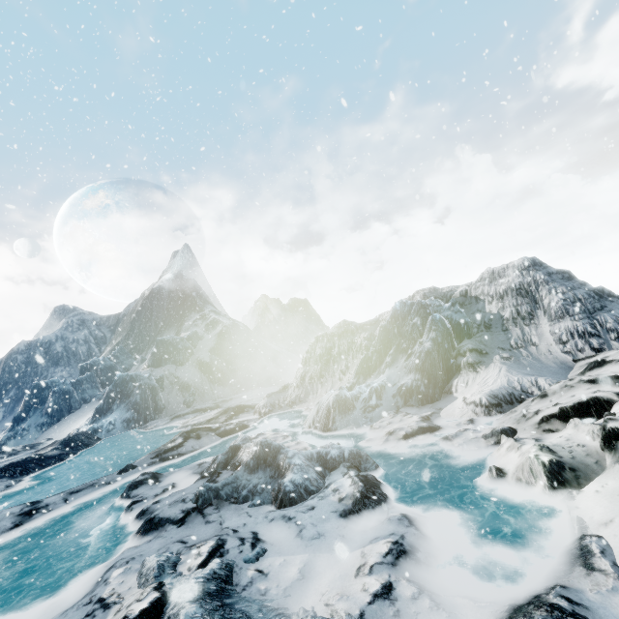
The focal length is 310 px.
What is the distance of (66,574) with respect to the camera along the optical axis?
692 centimetres

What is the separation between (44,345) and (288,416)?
8837cm

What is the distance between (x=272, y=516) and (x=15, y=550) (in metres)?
8.04

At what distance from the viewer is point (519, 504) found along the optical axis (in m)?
5.71

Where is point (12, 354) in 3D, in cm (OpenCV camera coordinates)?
(-7267, 1099, 7562)

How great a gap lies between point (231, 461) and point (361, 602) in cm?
636

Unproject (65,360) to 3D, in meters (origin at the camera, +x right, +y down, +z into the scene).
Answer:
(-60.02, 12.48, 76.06)

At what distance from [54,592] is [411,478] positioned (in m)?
8.07

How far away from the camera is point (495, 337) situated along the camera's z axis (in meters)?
14.7

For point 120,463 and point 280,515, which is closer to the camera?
point 280,515

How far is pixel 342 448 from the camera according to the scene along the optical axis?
8.52 metres

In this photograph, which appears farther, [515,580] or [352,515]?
[352,515]

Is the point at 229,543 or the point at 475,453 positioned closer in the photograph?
the point at 229,543

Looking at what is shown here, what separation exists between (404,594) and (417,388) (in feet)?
33.9

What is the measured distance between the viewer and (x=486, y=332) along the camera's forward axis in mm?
15266

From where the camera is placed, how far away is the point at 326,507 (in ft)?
21.4

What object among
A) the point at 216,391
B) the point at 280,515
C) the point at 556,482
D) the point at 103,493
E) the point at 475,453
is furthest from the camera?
the point at 216,391

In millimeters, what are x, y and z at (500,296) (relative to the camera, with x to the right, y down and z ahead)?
(9750, -666, 15797)

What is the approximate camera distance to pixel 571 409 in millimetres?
7246

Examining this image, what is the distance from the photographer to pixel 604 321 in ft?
39.9

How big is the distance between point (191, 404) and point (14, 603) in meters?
30.7

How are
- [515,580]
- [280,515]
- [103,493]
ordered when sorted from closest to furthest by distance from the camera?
[515,580], [280,515], [103,493]

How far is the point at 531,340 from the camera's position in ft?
44.3
